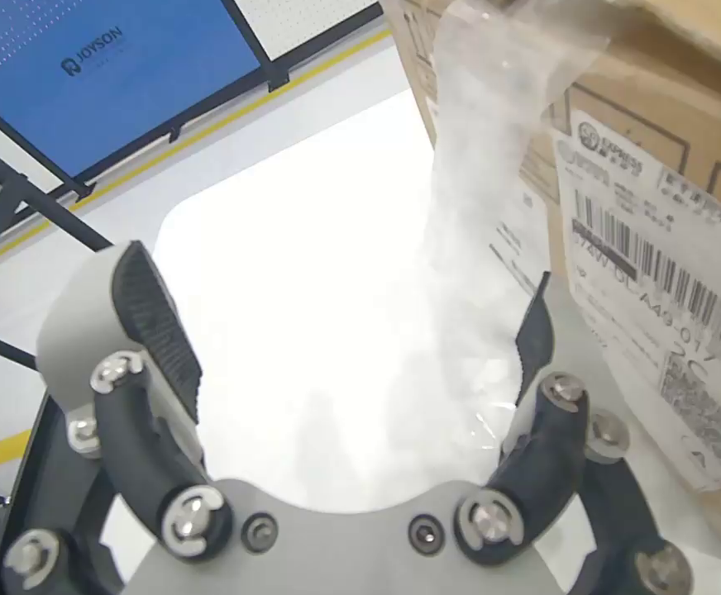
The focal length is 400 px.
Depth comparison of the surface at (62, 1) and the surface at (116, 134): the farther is the surface at (116, 134).
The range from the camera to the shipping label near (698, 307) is 0.09 m.
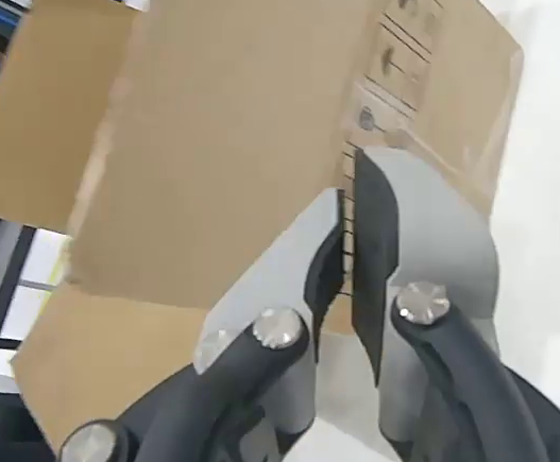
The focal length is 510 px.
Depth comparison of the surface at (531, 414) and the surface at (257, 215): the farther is the surface at (257, 215).
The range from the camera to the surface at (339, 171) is 0.25 m.
